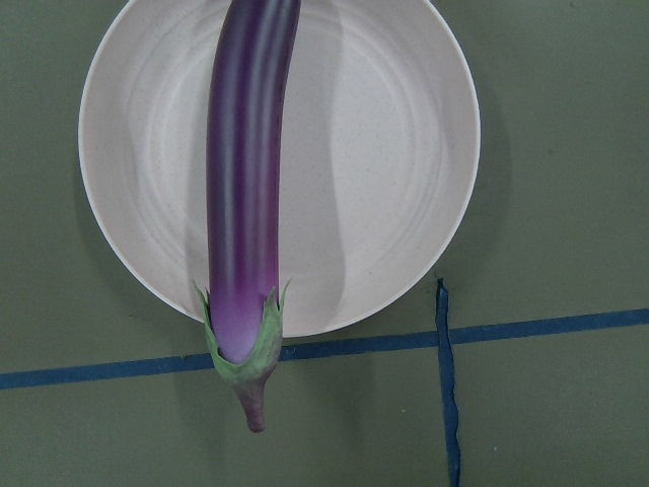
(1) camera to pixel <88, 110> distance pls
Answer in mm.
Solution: 268 millimetres
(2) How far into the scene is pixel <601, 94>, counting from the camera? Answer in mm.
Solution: 297 millimetres
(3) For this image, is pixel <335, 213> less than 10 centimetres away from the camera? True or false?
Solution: false
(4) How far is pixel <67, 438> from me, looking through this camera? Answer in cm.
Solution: 30.5 centimetres
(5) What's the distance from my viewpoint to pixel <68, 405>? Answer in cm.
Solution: 30.4 centimetres
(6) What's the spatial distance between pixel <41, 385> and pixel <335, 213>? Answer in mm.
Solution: 219 millimetres
